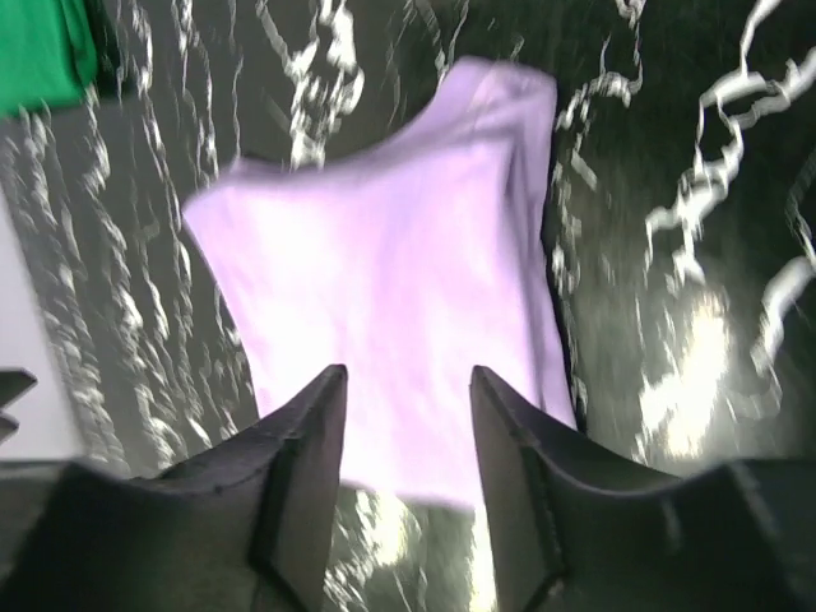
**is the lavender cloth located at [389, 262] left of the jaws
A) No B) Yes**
B

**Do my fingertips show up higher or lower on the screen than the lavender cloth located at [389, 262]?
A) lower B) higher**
A

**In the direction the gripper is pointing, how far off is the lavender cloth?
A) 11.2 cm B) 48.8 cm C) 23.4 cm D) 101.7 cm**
A

